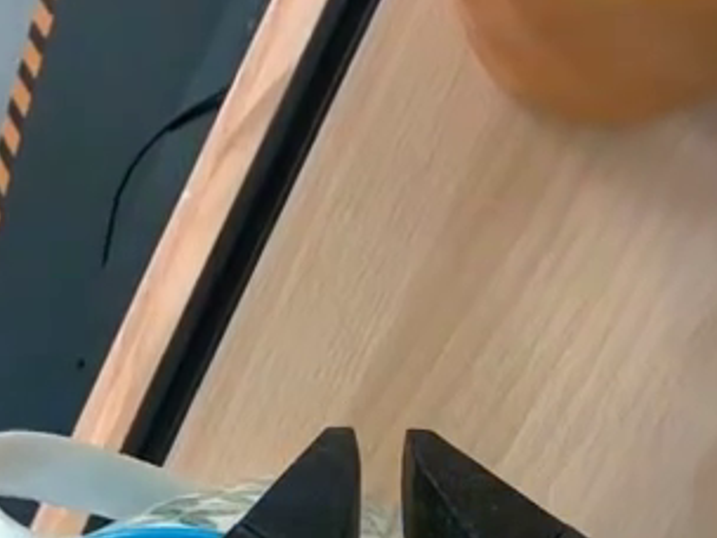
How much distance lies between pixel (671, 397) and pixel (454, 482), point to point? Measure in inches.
about 4.9 inches
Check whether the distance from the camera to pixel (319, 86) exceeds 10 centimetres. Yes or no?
yes
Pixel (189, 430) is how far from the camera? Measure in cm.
about 20.8 centimetres
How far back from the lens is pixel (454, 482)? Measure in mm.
about 85 millimetres
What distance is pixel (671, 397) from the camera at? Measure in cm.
about 19.0 centimetres
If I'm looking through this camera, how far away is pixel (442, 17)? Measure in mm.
about 208 millimetres
